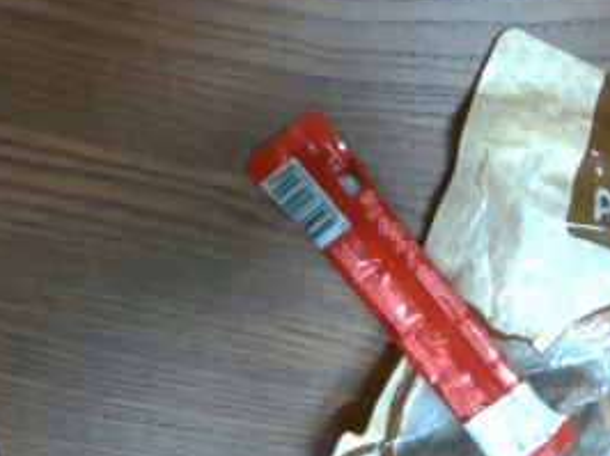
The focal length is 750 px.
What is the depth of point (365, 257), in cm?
26.6
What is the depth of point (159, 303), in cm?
27.6
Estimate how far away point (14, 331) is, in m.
0.27
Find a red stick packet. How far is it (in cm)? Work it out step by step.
Location: (303, 168)
Edges: (383, 325), (441, 276)
Apparent size = √((441 − 383)² + (325 − 276)²) = 76 px
Physical size ≈ 2.7 cm
Depth = focal length × physical size ÷ apparent size = 750 × 2.7 ÷ 76 = 26.6 cm
